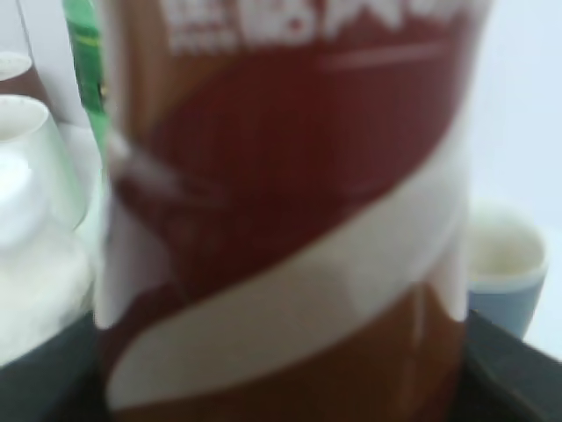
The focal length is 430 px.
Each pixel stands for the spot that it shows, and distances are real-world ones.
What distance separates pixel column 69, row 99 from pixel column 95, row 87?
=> Around 20.2cm.
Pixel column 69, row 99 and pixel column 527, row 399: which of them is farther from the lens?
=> Pixel column 69, row 99, I'd say.
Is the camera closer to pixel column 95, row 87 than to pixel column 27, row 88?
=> yep
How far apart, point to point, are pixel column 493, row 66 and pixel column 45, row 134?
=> 30.5cm
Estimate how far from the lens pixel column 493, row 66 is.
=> Somewhere near 29.8cm.
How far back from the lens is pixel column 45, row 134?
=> Maybe 28.6cm.
